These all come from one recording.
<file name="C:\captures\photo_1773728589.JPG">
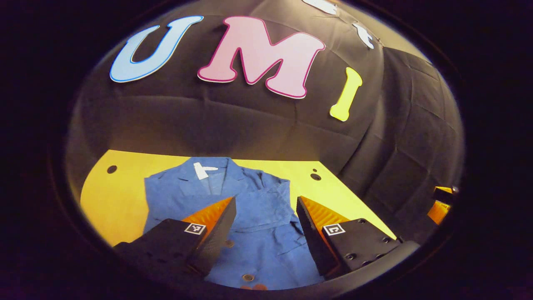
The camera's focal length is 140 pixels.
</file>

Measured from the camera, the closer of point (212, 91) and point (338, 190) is point (212, 91).
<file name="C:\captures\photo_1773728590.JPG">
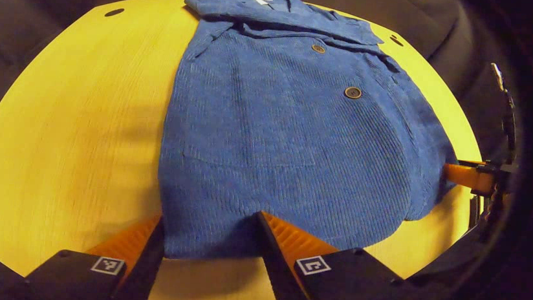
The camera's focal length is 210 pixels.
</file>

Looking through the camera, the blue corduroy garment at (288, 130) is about 7.3 inches away.
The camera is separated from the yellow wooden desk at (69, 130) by 5.4 inches.
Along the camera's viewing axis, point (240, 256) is 4.7 inches out.
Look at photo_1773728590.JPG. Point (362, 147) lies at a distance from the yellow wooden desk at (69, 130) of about 11.7 inches.
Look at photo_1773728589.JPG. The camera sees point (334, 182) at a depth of 18.6 inches.
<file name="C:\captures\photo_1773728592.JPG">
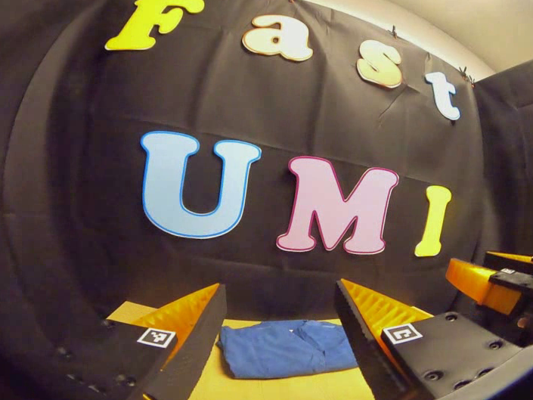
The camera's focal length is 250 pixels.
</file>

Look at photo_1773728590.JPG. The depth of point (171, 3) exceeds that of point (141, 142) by 6.1 inches.
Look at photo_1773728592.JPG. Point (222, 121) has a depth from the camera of 21.7 inches.
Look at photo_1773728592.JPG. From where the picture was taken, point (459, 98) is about 24.9 inches away.
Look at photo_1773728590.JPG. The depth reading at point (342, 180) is 6.7 inches.
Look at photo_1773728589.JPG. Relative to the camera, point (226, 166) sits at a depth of 17.7 inches.
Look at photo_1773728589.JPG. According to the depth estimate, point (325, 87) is 15.2 inches from the camera.
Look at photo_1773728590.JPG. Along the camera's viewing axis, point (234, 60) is 8.7 inches out.
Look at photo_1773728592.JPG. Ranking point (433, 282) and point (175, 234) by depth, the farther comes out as point (433, 282).
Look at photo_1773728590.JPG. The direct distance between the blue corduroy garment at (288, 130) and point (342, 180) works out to 2.7 inches.
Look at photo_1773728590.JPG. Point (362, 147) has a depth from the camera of 7.5 inches.
